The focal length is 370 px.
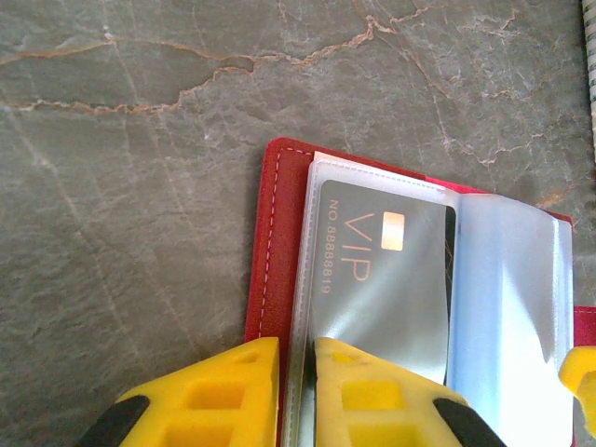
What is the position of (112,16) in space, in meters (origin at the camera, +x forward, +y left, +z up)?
(0.087, 0.043, 0.050)

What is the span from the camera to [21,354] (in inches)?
2.79

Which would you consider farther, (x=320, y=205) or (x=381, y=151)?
(x=381, y=151)

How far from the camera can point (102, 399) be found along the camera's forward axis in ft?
0.252

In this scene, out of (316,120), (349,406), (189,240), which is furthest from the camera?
(316,120)

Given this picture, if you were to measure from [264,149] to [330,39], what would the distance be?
0.157ft

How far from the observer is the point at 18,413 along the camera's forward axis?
0.228 ft

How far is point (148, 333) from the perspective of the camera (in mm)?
83

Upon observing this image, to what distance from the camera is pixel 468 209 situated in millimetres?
126

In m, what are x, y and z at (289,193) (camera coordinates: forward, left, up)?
(0.098, 0.001, 0.008)

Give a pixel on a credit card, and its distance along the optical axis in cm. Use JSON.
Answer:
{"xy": [382, 279], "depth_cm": 10.5}

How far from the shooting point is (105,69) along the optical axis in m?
0.085

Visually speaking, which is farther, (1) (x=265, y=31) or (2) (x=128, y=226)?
(1) (x=265, y=31)

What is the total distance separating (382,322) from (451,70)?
112mm

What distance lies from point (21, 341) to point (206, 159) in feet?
0.181

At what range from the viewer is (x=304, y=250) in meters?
0.095

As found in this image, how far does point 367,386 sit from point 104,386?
0.055 meters

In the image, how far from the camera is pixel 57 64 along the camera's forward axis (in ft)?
0.261
